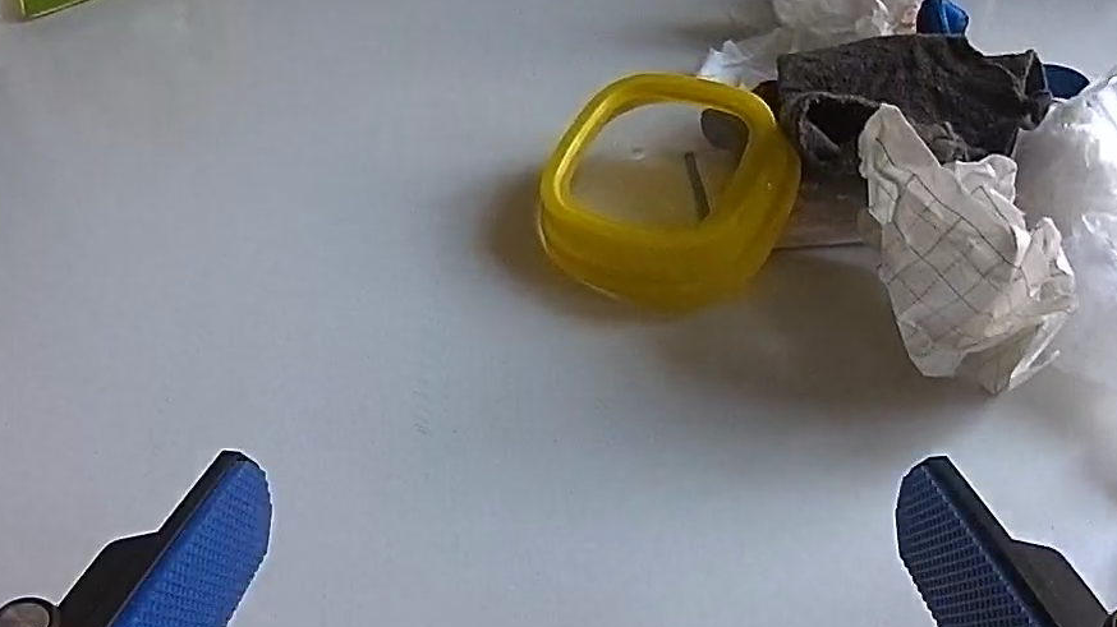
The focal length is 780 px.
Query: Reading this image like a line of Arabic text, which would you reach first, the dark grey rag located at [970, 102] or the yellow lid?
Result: The dark grey rag.
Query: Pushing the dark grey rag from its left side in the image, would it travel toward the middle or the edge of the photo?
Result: The edge.
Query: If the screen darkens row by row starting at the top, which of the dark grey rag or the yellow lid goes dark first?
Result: The dark grey rag.
